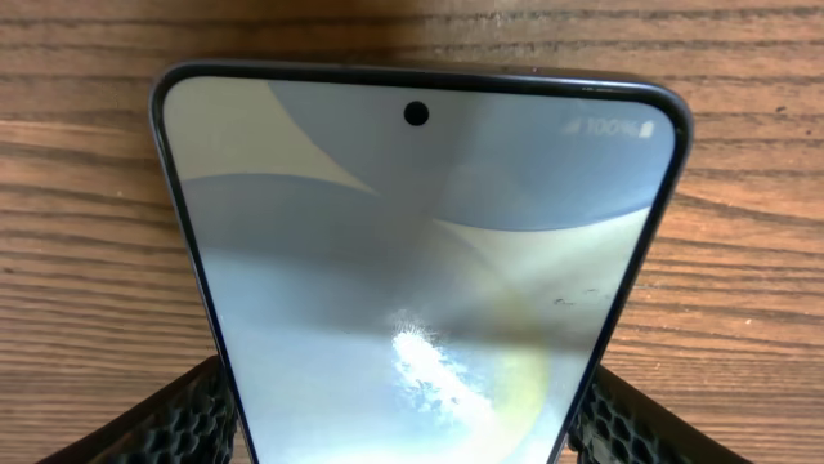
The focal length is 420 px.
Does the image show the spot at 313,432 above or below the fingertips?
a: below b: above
a
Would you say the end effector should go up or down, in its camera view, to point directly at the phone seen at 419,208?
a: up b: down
a
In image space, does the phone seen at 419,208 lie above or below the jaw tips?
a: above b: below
a
